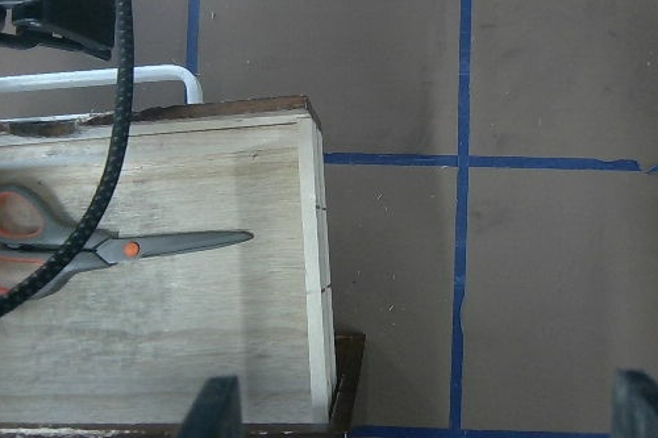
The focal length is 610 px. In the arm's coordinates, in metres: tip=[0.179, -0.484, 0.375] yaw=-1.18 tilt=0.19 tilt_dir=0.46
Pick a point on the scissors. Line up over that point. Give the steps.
Scissors: pixel (15, 217)
Going straight down, the gripper lands at: (401, 270)
Offset right in the image ≈ -0.270 m
Offset up in the image ≈ 0.053 m
Image right, in the arm's axes = (cos(yaw), sin(yaw)) = (cos(-1.18), sin(-1.18)) = (0.381, -0.925)
Image up, in the arm's axes = (-sin(yaw), cos(yaw)) = (0.925, 0.381)
Move = offset right · image right + offset up · image up = -0.270 · (0.381, -0.925) + 0.053 · (0.925, 0.381) = (-0.054, 0.270) m
Target = tip + move = (0.179, -0.484) + (-0.054, 0.270) = (0.125, -0.214) m
Distance to move = √((-0.054)² + 0.270²) = 0.275 m
Lined up before moving (within 0.02 m)? 0.275 ≥ 0.02, so no
